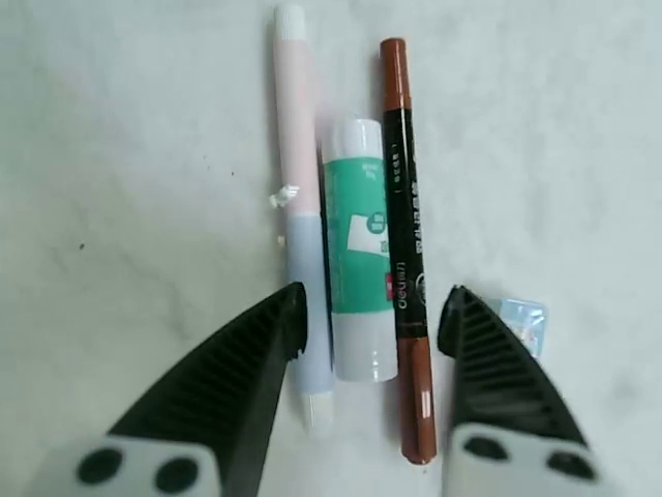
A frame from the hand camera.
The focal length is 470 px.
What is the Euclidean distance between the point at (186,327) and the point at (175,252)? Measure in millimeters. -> 26 mm
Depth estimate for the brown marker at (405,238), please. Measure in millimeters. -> 155 mm
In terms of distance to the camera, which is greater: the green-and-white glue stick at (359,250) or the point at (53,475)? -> The green-and-white glue stick at (359,250)
